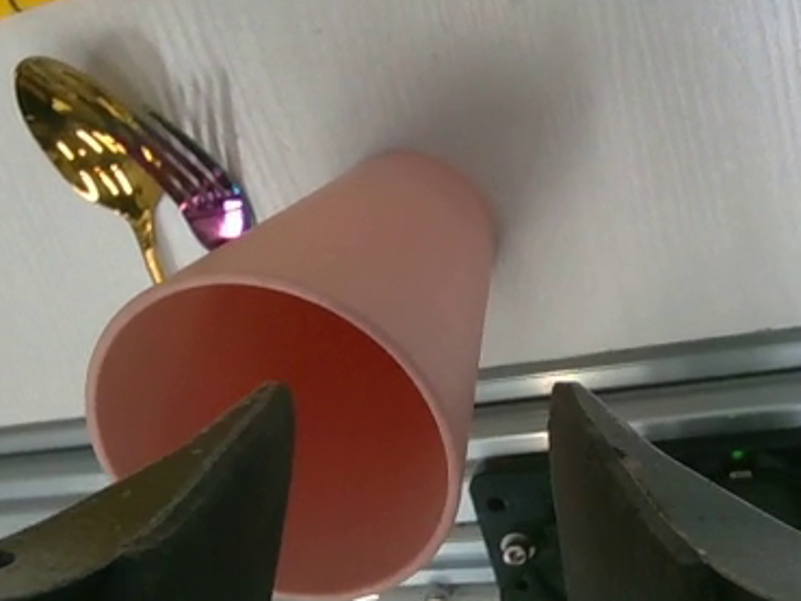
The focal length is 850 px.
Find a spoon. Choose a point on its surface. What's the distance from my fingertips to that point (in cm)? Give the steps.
Where the fingertips would meet: at (418, 388), depth: about 14.9 cm
Spoon: at (96, 163), depth: about 29.0 cm
Forward = object depth - fingertip depth = 29.0 - 14.9 = 14.1 cm
Right of the fingertips: about -11.4 cm
Down from the fingertips: about -5.8 cm
Total distance = sqrt(forward^2 + right^2 + down^2) = sqrt(14.1^2 + (-11.4)^2 + (-5.8)^2) = 19.0 cm
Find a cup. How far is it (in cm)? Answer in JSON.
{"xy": [349, 299], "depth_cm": 16.9}
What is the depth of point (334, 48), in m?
0.274
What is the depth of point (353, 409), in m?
0.239
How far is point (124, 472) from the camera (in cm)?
19.6
